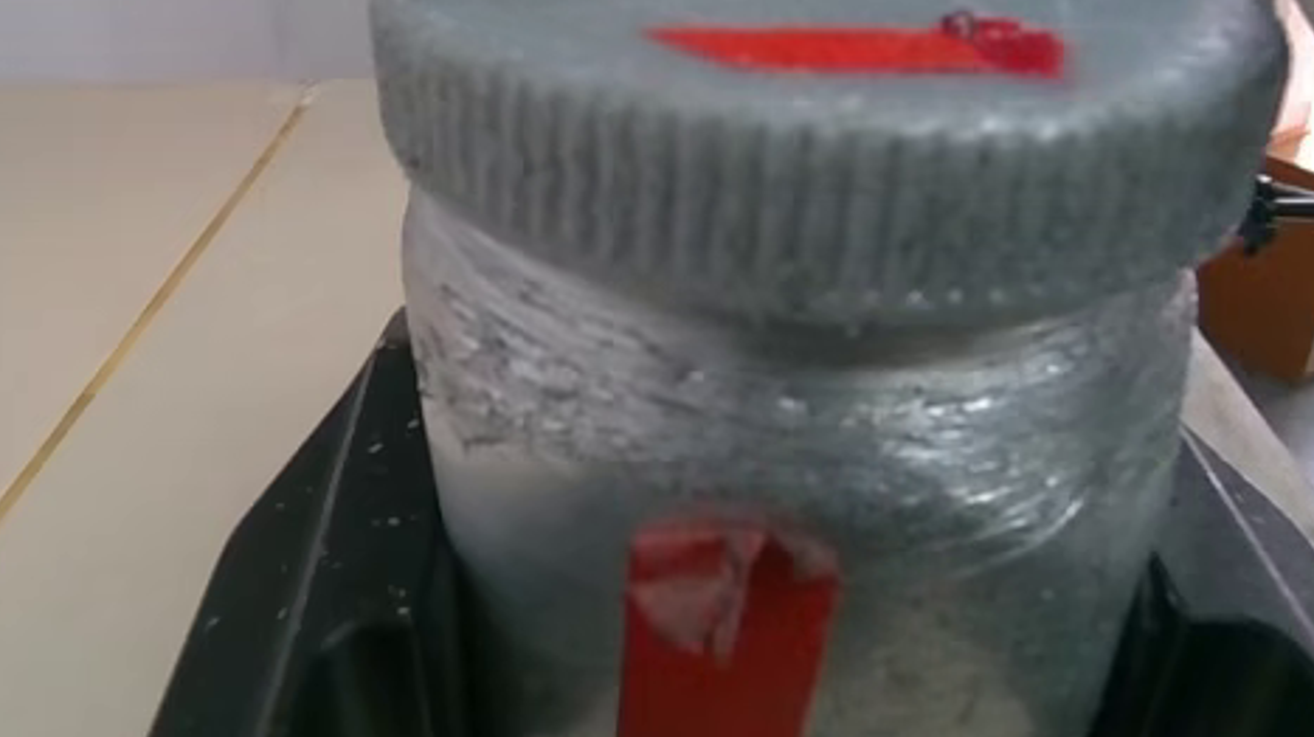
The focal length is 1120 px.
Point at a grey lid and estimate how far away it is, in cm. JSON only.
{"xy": [786, 195], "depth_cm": 4.9}
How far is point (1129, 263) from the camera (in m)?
0.05
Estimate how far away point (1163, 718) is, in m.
0.06
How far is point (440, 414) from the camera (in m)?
0.06
